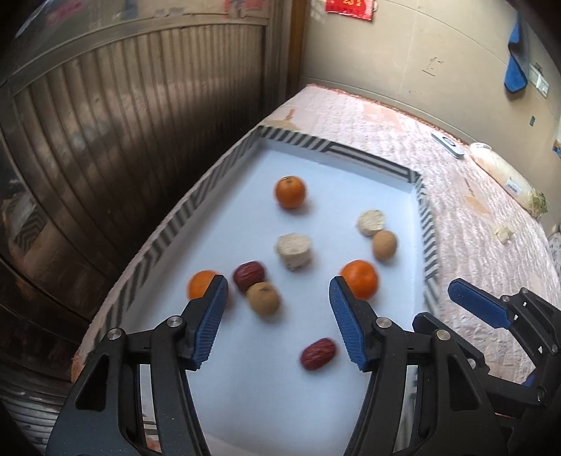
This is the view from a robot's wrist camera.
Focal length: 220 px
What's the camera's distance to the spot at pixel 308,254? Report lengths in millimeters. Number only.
173
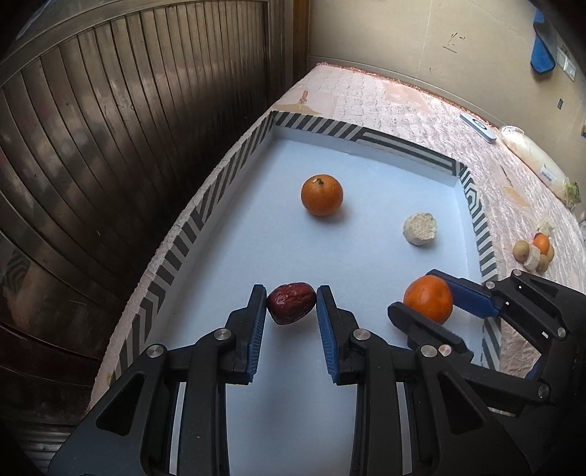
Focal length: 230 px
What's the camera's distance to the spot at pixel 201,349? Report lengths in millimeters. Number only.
69
